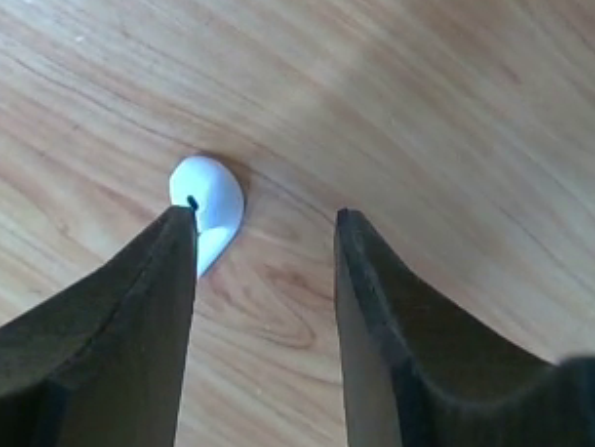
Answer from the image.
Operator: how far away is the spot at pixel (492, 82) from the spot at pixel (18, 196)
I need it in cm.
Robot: about 11.1 centimeters
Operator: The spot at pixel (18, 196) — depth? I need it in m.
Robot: about 0.178 meters
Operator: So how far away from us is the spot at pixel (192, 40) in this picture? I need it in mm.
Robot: about 155 millimeters
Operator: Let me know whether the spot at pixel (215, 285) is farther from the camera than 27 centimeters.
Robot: nope
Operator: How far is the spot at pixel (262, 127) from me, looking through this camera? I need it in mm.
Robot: about 163 millimeters
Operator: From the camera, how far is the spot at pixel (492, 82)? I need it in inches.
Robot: about 6.0 inches
